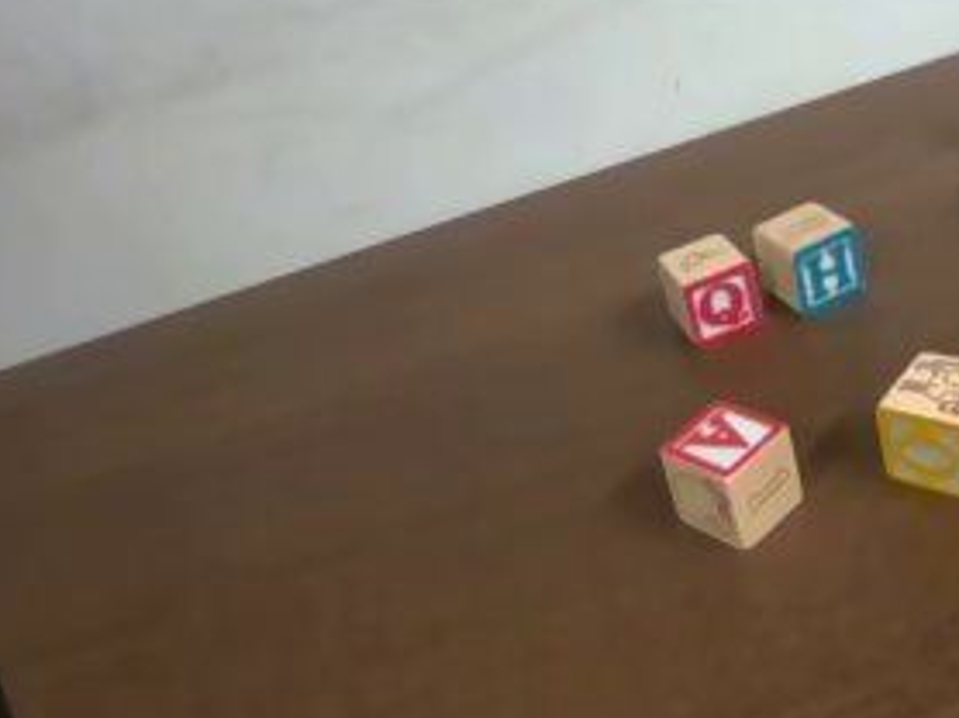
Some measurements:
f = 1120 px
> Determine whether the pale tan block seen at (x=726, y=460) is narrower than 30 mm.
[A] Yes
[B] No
[B]
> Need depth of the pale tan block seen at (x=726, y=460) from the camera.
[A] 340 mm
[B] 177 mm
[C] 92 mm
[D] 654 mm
[A]
